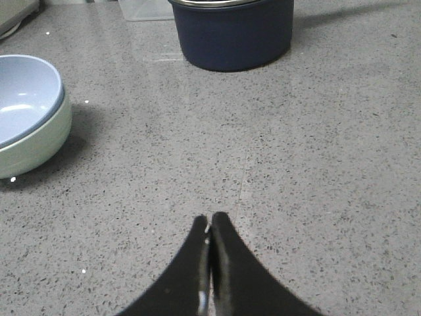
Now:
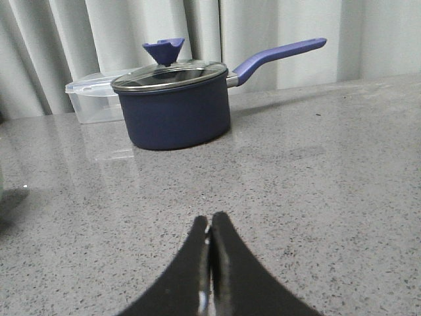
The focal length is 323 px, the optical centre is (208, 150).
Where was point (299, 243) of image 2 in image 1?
[357, 208]
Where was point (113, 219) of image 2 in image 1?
[176, 154]
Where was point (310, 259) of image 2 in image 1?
[365, 228]
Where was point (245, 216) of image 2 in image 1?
[304, 169]
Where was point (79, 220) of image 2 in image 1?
[145, 151]
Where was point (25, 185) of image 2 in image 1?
[86, 101]
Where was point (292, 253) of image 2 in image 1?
[349, 218]
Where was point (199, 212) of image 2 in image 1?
[258, 158]
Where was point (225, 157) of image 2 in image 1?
[285, 88]
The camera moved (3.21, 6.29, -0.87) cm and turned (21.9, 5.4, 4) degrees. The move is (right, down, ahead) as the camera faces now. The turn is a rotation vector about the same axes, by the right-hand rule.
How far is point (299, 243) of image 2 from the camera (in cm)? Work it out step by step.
Match in image 1: (357, 208)
Lens distortion: small
With the camera's turn undone = (357, 208) rotated by (-21.9, -5.4, -4) degrees = (349, 335)
Disparity in y = 335 − 243 = 92 px
Pixels from centre = 335 − 150 = 185 px
Depth = (focal length × move down − pixels from centre × move ahead) / disparity = (323 × 6.29 − 185 × (-0.87)) / 92 = (2031.67 − (-160.95)) / 92 = 2192.62 / 92 = 23.8 cm
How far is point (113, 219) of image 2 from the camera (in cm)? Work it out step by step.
Match in image 1: (176, 154)
Lens distortion: small
With the camera's turn undone = (176, 154) rotated by (-21.9, -5.4, -4) degrees = (145, 289)
Disparity in y = 289 − 219 = 70 px
Pixels from centre = 289 − 150 = 139 px
Depth = (focal length × move down − pixels from centre × move ahead) / disparity = (323 × 6.29 − 139 × (-0.87)) / 70 = (2031.67 − (-120.93)) / 70 = 2152.6 / 70 = 30.8 cm
